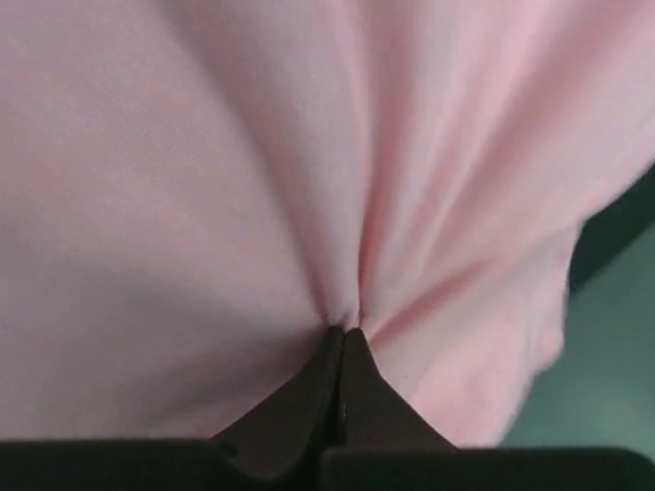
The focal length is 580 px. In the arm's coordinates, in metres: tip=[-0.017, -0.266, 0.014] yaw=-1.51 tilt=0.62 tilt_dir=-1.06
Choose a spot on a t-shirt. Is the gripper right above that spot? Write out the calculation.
T-shirt: pixel (187, 129)
Spot straight below the gripper: (335, 323)
Gap right in the picture ≈ -0.028 m
Gap up in the picture ≈ 0.061 m
Picture right, in the arm's axes = (cos(yaw), sin(yaw)) = (cos(-1.51), sin(-1.51)) = (0.061, -0.998)
Picture up, in the arm's axes = (-sin(yaw), cos(yaw)) = (0.998, 0.061)
Move = gap right × picture right + gap up × picture up = -0.028 × (0.061, -0.998) + 0.061 × (0.998, 0.061) = (0.059, 0.032) m
New position = tip + move = (-0.017, -0.266) + (0.059, 0.032) = (0.042, -0.234) m
Distance to move = √(0.059² + 0.032²) = 0.067 m
Lined up (within 0.02 m)? 0.067 ≥ 0.02, so no
